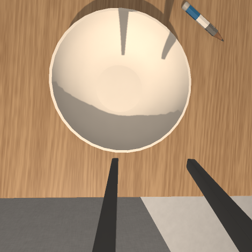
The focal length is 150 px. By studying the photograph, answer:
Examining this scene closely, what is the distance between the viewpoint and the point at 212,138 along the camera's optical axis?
0.872 feet

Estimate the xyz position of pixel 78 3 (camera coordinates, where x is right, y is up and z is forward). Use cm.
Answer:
(-6.9, 17.9, 21.8)

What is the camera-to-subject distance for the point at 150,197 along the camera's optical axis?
1.25 meters

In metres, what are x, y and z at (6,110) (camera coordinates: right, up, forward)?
(-0.167, 0.021, 0.205)

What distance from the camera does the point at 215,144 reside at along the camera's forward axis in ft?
0.88

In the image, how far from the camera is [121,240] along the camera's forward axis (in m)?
0.60

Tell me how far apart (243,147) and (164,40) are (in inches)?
8.99

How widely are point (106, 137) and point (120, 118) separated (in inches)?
1.58

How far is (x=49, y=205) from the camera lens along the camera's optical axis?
789 millimetres

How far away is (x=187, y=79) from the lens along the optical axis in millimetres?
204

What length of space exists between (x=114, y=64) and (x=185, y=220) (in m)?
1.49

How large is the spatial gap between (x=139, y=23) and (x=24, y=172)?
25.8cm

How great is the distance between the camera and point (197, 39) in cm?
25.4

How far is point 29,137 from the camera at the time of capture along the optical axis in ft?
0.70

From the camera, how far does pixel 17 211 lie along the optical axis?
71.5 cm

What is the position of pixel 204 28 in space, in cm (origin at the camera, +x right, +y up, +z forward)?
(12.9, 16.0, 25.3)
